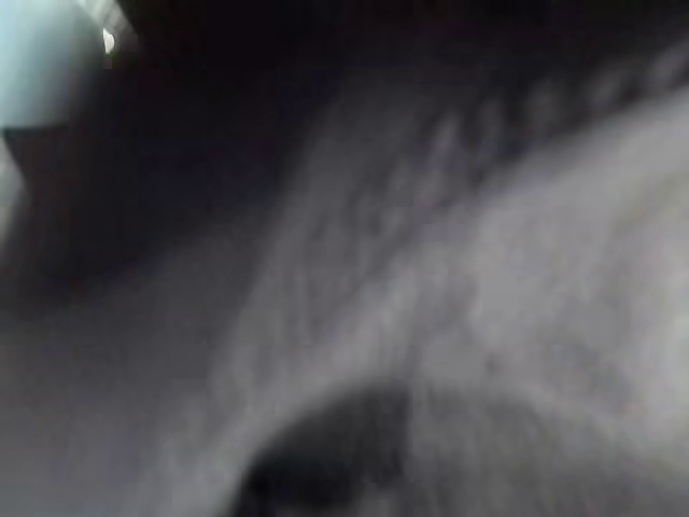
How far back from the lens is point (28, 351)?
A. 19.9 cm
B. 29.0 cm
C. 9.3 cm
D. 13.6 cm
C
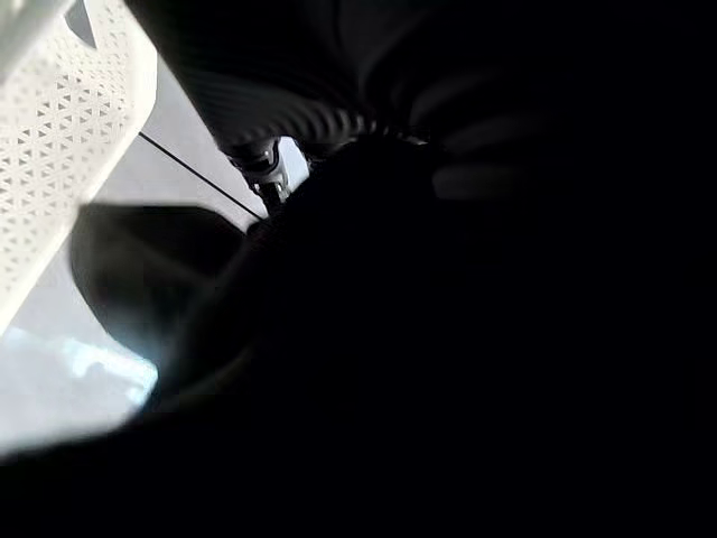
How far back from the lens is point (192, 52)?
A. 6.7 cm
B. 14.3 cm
A
